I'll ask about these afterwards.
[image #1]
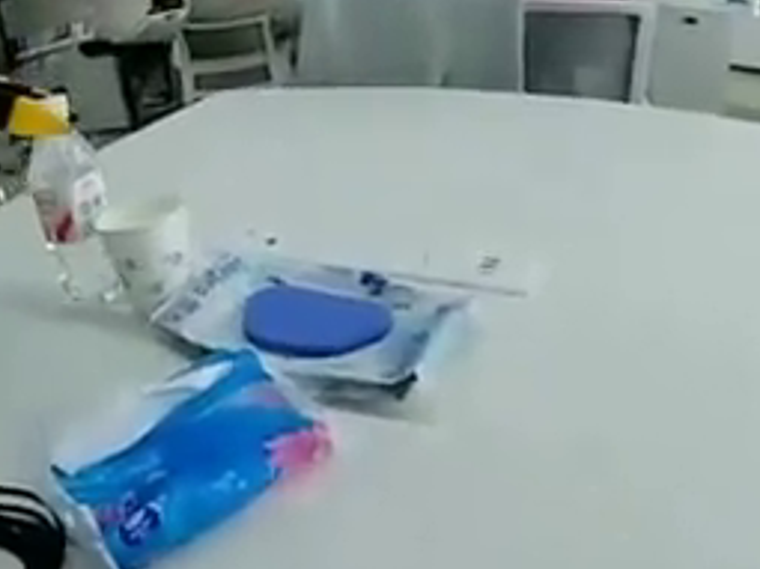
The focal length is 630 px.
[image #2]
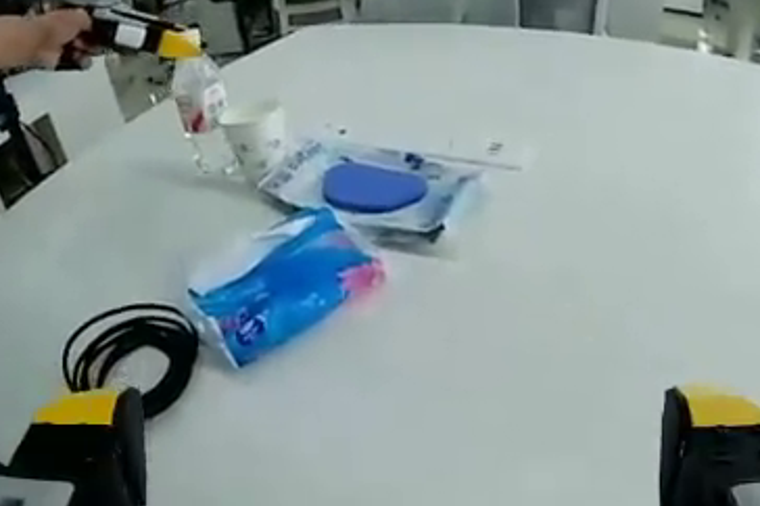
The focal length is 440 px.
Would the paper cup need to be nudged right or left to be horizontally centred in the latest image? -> right
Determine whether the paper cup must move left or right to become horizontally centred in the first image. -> right
